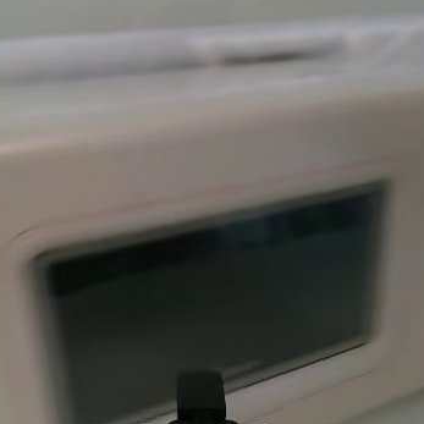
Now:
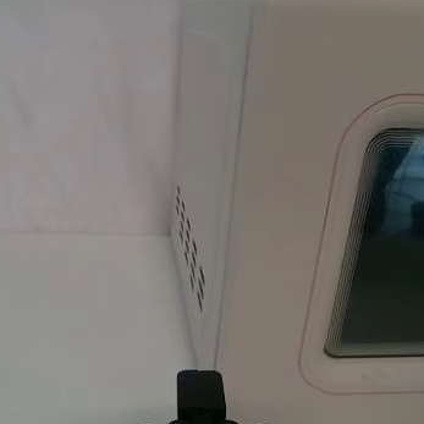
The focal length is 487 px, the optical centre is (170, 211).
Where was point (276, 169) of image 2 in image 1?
out of view
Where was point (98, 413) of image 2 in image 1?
out of view
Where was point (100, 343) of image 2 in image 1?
out of view
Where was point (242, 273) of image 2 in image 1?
out of view
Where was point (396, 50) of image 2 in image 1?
[15, 193]
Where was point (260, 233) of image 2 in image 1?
out of view
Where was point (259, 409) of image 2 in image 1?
out of view
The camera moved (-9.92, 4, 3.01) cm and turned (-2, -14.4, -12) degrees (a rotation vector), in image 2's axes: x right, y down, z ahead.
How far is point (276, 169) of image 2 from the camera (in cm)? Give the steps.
In image 1: out of view, so can't triangulate
Estimated depth ≈ 21.0 cm
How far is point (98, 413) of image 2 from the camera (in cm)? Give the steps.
In image 1: out of view, so can't triangulate
Estimated depth ≈ 30.6 cm
